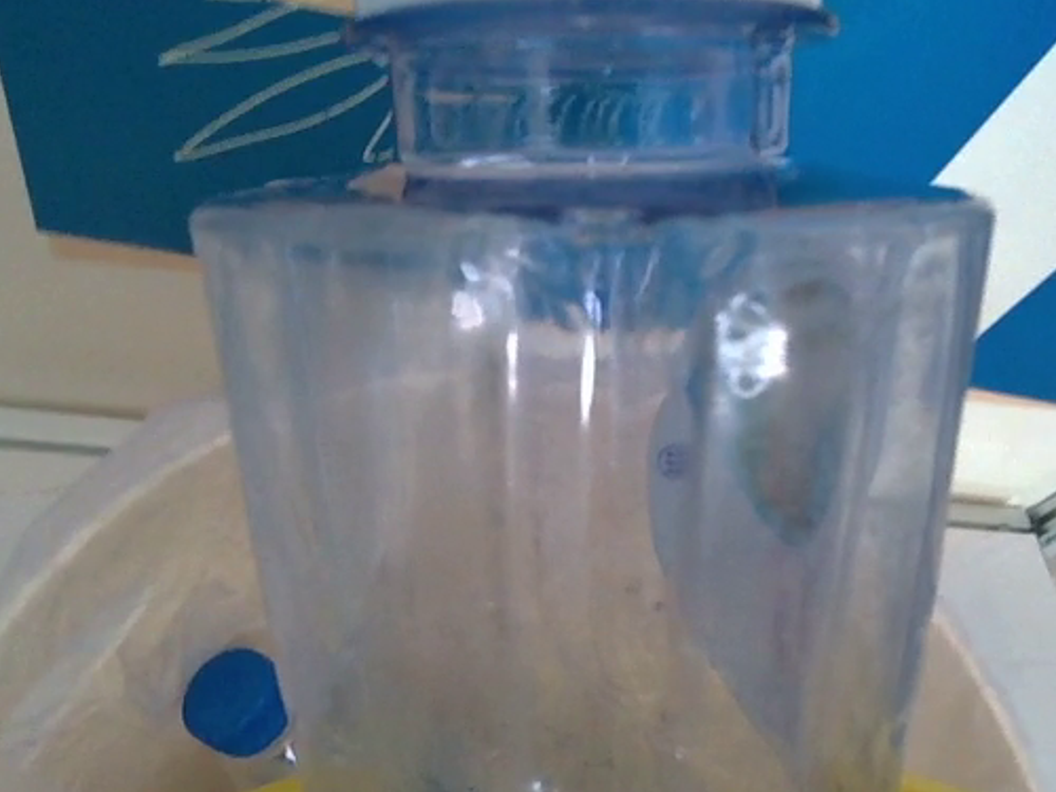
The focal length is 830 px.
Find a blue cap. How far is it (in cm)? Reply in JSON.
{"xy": [233, 710], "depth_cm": 26.7}
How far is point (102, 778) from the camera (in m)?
0.22
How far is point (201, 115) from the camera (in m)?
0.34
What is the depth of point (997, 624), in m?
0.68
